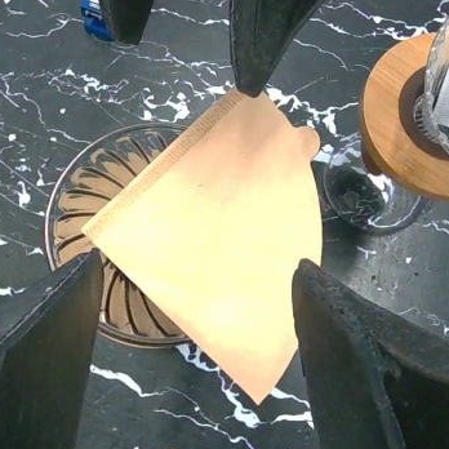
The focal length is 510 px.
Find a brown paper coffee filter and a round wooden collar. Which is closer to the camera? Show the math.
Brown paper coffee filter: at (212, 230), depth ≈ 23.7 cm
Round wooden collar: at (395, 146), depth ≈ 27.7 cm
Comparison: 23.7 < 27.7
Answer: brown paper coffee filter
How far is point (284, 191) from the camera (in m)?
0.24
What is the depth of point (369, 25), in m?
0.46
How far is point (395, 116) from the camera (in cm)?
28.1
